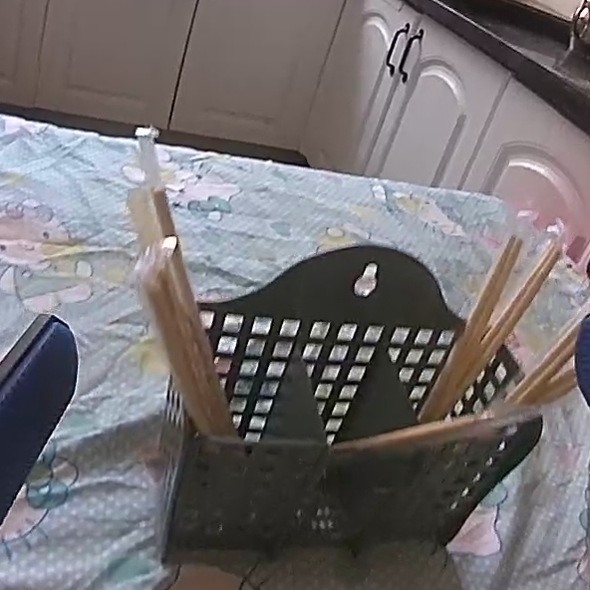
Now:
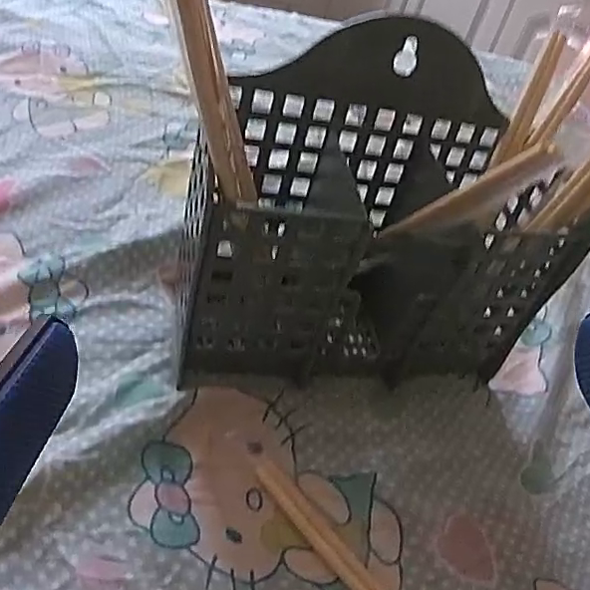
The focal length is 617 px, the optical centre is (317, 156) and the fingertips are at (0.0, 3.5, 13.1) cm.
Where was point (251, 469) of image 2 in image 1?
out of view
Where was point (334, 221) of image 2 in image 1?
[297, 448]
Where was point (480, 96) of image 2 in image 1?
[437, 304]
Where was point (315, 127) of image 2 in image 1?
[282, 341]
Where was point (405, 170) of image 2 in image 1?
[366, 372]
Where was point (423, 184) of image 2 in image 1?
[382, 389]
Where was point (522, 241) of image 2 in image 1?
[471, 444]
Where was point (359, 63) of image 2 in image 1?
[322, 288]
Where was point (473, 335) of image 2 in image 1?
[431, 510]
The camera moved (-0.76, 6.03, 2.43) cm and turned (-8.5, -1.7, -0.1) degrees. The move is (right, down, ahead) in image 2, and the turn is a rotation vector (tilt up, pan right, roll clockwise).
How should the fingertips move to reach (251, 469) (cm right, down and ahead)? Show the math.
Match in image 1: out of view, so can't triangulate
Depth ≈ 23.4 cm
Right of the camera ≈ -2.8 cm
Down from the camera ≈ 13.2 cm
From the fingertips = (right, down, depth) - fingertips = (-2.8, 13.2, 23.4) - (0.0, 3.5, 13.1) = (-2.8, 9.7, 10.3) cm
If I closed now, would that point be between the fingertips? no
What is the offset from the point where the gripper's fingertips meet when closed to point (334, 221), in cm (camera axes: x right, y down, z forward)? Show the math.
Match in image 1: (297, 448)
Lens distortion: too large to triangulate
Depth ≈ 22.5 cm
Right of the camera = (x - centre x) * depth / focal length = (334 - 317) * 22.5 / 617 = 0.6 cm
Down from the camera = (y - centre y) * depth / focal length = (221 - 156) * 22.5 / 617 = 2.4 cm
From the fingertips = (right, down, depth) - fingertips = (0.6, 2.4, 22.5) - (0.0, 3.5, 13.1) = (0.6, -1.1, 9.4) cm
If I closed now, would that point be between the fingertips? no
